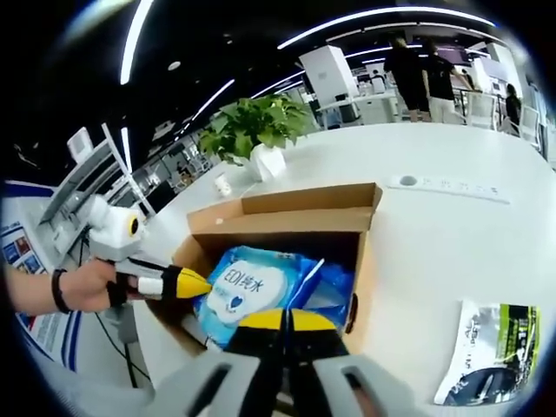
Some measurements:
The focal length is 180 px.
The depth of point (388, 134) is 22.5in.
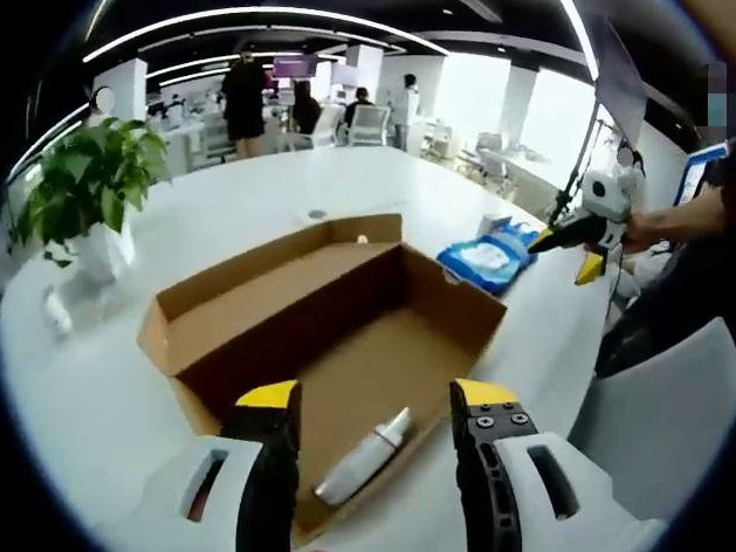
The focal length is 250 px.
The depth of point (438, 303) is 12.0in.
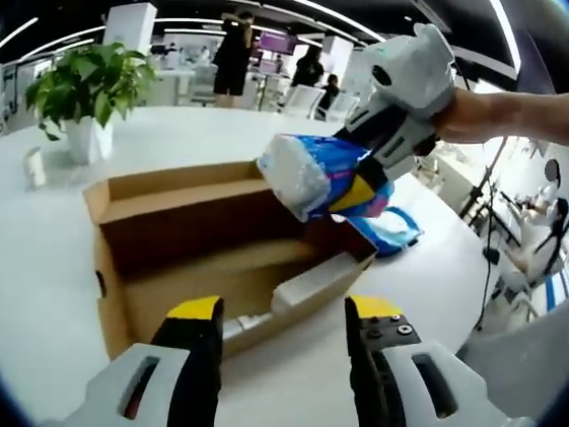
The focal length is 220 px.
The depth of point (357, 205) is 7.7in.
